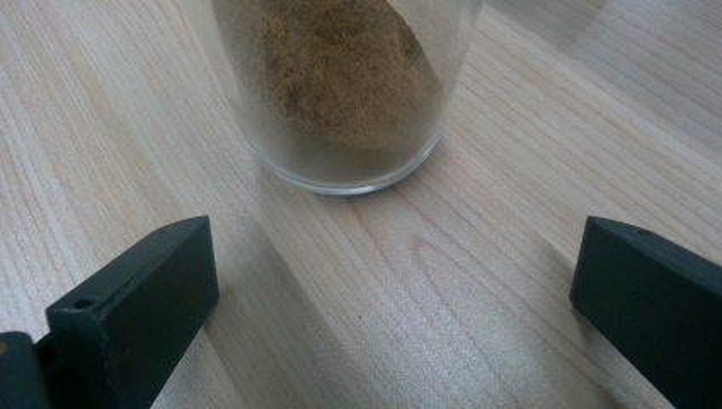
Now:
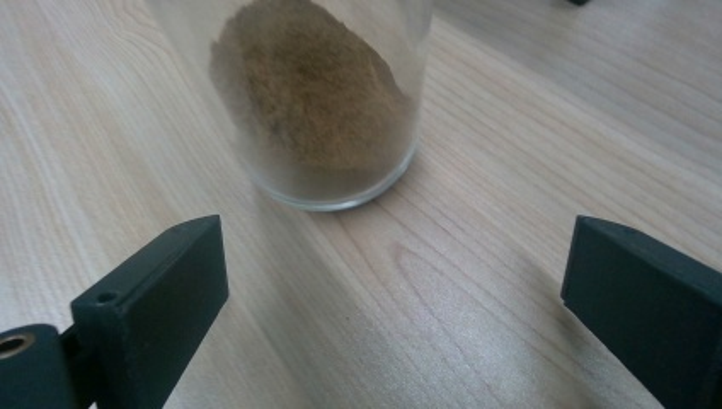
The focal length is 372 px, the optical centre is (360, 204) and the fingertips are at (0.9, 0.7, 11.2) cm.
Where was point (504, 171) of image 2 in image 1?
[534, 161]
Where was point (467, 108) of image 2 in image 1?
[494, 89]
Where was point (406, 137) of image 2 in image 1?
[434, 118]
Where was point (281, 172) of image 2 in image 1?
[296, 147]
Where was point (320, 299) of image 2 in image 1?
[330, 293]
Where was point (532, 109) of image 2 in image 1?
[564, 96]
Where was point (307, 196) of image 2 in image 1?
[320, 177]
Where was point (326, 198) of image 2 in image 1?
[341, 181]
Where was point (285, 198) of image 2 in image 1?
[293, 177]
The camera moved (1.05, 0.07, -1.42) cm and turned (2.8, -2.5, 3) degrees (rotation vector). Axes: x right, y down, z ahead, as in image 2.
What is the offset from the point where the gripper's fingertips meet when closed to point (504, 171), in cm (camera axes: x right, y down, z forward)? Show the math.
In image 1: (534, 161)
Lens distortion: small
Corrected for the turn = (534, 161) rotated by (-2.8, 2.5, -3) degrees = (551, 169)
Shift in x = 551 - 504 = 47 px
Pixels from centre = 551 - 360 = 191 px
Depth = (focal length · move right - pixels from centre · move ahead) / shift = (372 · 1.05 - 191 · (-1.42)) / 47 = (390.6 - (-271.22)) / 47 = 661.82 / 47 = 14.1 cm
Right of the camera = (x - centre x) · depth / focal length = (504 - 360) · 14.1 / 372 = 5.5 cm
Down from the camera = (y - centre y) · depth / focal length = (171 - 204) · 14.1 / 372 = -1.3 cm
Offset = (right, down, depth) - fingertips = (5.5, -1.3, 14.1) - (0.9, 0.7, 11.2) = (4.6, -2.0, 2.9) cm
Would closing now pinch that exact spot? no
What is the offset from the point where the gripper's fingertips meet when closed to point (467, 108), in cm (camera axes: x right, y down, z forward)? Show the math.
In image 1: (494, 89)
Lens distortion: small
Corrected for the turn = (494, 89) rotated by (-2.8, 2.5, -3) degrees = (505, 100)
Shift in x = 505 - 467 = 38 px
Pixels from centre = 505 - 360 = 145 px
Depth = (focal length · move right - pixels from centre · move ahead) / shift = (372 · 1.05 - 145 · (-1.42)) / 38 = (390.6 - (-205.9)) / 38 = 596.5 / 38 = 15.7 cm
Right of the camera = (x - centre x) · depth / focal length = (467 - 360) · 15.7 / 372 = 4.5 cm
Down from the camera = (y - centre y) · depth / focal length = (108 - 204) · 15.7 / 372 = -4.1 cm
Offset = (right, down, depth) - fingertips = (4.5, -4.1, 15.7) - (0.9, 0.7, 11.2) = (3.6, -4.8, 4.5) cm
Would closing now pinch that exact spot? no
